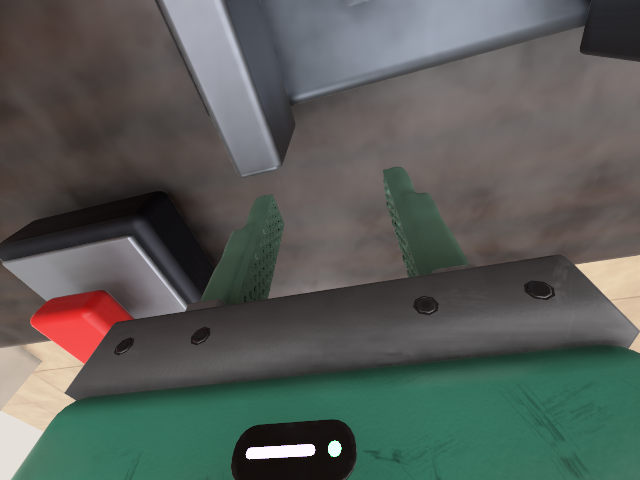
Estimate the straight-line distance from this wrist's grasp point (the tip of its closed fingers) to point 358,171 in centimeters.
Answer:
7.0

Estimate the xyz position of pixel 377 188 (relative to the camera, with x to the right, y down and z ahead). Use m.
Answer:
(0.043, -0.039, 0.218)

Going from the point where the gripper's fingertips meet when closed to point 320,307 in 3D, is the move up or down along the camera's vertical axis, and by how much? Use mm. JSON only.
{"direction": "down", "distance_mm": 37}

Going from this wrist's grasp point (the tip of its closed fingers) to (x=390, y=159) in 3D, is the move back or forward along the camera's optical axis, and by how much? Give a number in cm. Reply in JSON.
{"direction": "forward", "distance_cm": 5.3}

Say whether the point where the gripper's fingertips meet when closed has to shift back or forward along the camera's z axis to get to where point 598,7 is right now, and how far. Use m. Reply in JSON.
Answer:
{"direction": "back", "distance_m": 0.029}

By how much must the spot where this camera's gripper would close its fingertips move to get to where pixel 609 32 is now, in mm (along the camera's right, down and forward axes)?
(114, -64, -31)

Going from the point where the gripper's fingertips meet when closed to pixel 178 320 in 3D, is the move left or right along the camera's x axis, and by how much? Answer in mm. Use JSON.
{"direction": "left", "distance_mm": 41}

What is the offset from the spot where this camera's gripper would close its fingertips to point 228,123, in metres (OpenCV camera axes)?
(-0.039, -0.021, -0.046)

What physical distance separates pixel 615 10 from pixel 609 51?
0.01 m

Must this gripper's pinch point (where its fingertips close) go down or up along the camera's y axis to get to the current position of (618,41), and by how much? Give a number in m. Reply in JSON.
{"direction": "up", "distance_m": 0.058}

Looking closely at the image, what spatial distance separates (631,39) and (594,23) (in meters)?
0.02

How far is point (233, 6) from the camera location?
0.301 feet

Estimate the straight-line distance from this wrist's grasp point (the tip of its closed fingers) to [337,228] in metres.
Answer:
0.09

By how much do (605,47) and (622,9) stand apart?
0.01 metres

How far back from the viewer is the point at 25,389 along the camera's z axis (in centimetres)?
212.9

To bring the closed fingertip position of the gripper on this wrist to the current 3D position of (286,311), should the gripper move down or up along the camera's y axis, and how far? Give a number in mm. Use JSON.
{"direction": "down", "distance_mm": 38}

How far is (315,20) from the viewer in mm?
134

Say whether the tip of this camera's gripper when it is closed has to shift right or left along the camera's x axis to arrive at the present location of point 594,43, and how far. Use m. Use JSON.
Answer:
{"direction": "right", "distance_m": 0.116}

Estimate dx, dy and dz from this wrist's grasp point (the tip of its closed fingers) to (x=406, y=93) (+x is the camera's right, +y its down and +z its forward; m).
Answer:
(0.048, -0.069, 0.027)

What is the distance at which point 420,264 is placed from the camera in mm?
85
